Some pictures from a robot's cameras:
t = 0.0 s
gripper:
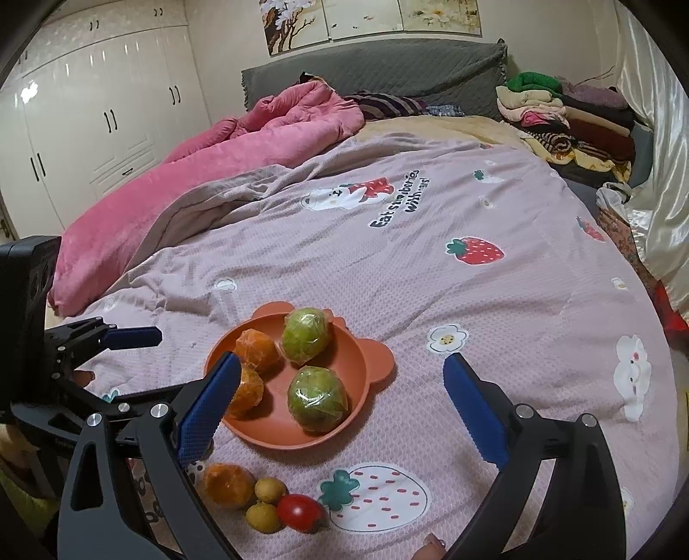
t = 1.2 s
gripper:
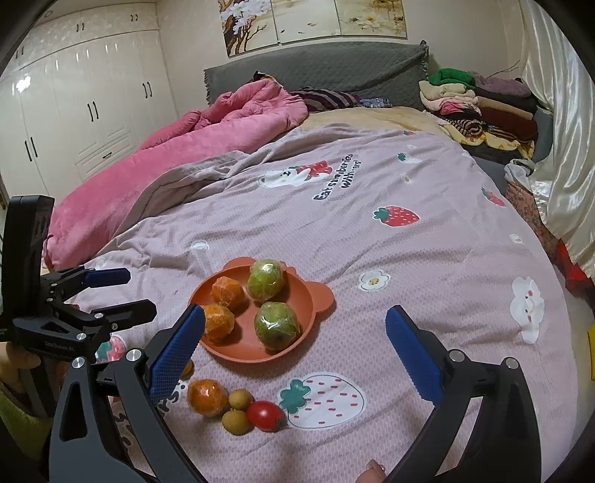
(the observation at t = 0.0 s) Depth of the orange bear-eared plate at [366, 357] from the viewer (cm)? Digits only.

21.1

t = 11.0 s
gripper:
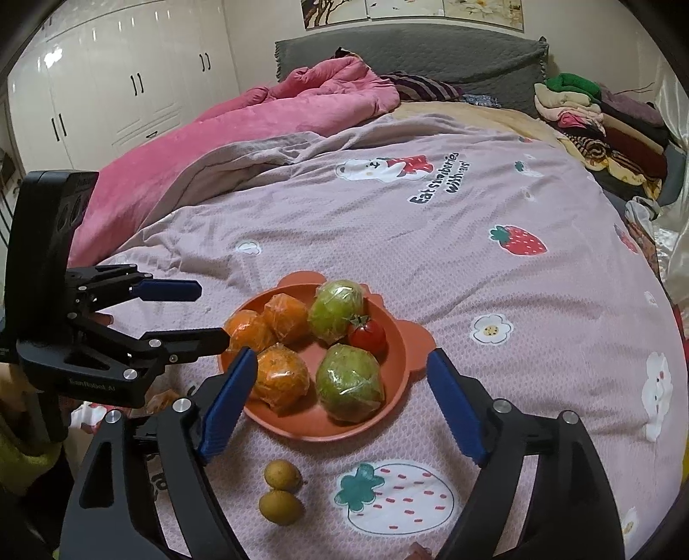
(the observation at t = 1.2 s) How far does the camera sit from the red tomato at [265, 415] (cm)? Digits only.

15.3

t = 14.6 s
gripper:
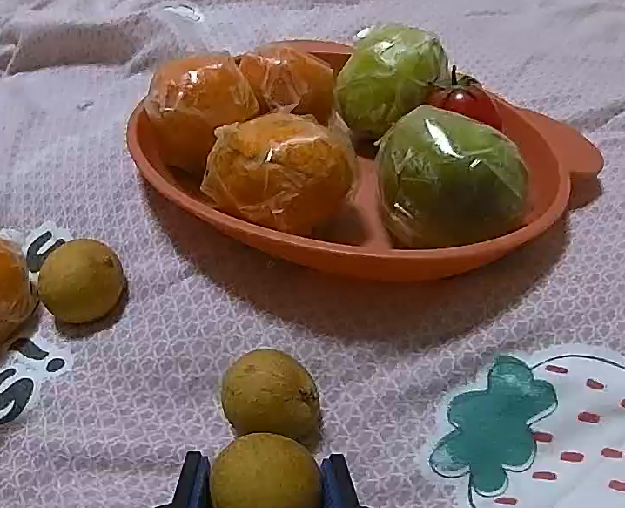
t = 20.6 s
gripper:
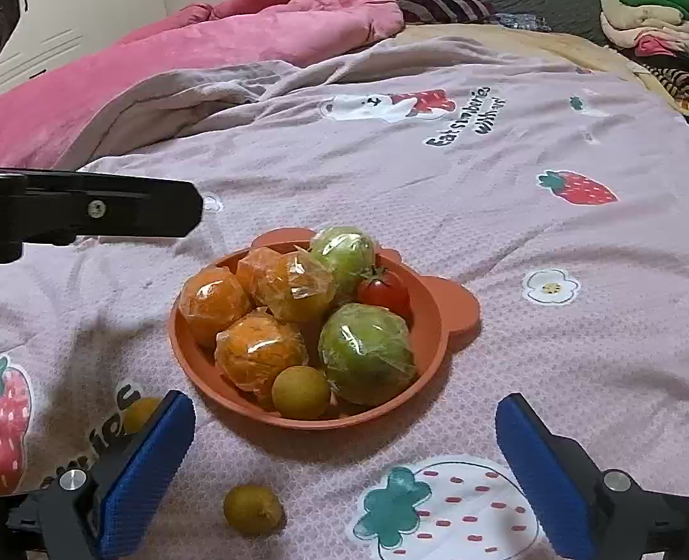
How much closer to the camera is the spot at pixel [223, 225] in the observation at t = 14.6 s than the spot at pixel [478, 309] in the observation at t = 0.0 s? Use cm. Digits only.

9.2

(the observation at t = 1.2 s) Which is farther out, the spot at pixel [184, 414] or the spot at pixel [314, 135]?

spot at pixel [314, 135]

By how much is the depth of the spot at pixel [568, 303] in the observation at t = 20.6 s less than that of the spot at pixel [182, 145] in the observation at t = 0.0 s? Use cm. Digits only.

94.5

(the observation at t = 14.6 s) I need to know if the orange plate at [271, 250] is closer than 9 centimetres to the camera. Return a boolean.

False

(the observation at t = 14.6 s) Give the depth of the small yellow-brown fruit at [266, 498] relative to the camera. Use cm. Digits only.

9.9

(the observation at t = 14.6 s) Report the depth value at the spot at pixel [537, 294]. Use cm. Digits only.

13.9

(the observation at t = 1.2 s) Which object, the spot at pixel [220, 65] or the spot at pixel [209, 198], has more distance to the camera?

spot at pixel [220, 65]

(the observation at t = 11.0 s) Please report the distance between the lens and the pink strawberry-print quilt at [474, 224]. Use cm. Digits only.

28.6

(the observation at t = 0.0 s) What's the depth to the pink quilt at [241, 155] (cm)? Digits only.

56.1

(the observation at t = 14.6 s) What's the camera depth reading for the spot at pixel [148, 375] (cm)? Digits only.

13.4

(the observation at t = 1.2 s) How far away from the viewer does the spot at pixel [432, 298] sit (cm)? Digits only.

21.1

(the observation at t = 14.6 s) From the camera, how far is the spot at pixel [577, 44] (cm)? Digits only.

25.7

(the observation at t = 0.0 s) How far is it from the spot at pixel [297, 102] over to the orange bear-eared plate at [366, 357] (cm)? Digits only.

152.8

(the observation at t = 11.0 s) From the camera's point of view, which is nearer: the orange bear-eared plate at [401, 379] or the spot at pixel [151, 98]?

orange bear-eared plate at [401, 379]

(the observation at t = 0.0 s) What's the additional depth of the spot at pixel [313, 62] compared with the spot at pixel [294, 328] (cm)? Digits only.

128.3

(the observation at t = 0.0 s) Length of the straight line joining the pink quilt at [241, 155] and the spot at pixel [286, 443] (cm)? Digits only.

62.2

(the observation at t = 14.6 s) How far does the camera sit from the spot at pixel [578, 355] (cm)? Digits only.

12.8

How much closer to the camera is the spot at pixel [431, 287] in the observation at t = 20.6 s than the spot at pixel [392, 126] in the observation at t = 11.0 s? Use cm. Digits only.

30.8

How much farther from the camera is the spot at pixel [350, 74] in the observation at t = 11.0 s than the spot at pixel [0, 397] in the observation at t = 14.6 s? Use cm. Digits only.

103.3

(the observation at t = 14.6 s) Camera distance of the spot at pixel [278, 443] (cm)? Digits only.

10.9

